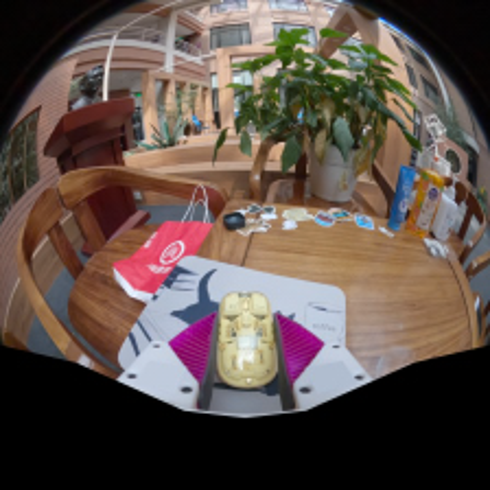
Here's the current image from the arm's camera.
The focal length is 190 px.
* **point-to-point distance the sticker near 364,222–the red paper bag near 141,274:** 569 millimeters
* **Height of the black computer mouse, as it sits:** 19 millimeters
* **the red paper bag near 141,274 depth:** 440 millimeters
